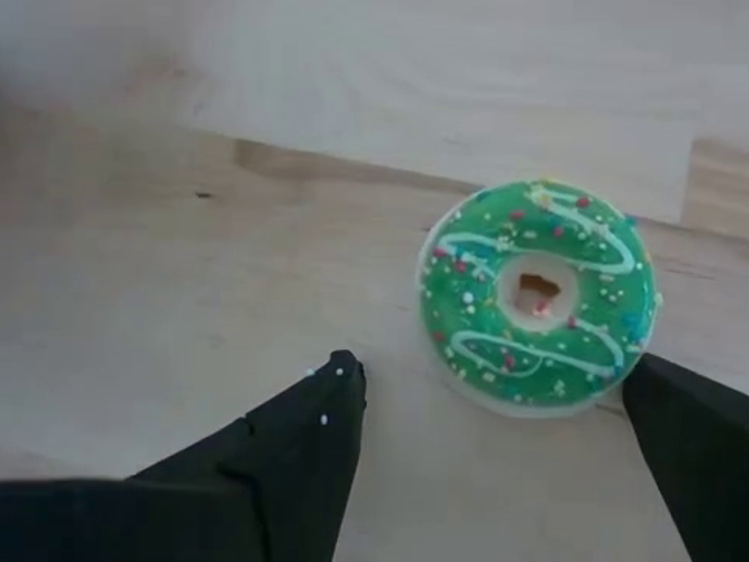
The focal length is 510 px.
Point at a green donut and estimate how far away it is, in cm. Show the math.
Location: (536, 361)
Opposite edges: (493, 189), (586, 406)
Span in the image = sqrt((586 - 493)^2 + (406 - 189)^2) = 236 px
True span: about 4.3 cm
Depth = focal length * true span / span in the image = 510 * 4.3 / 236 = 9.3 cm
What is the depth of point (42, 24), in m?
0.142
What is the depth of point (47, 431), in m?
0.117
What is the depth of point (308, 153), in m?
0.125
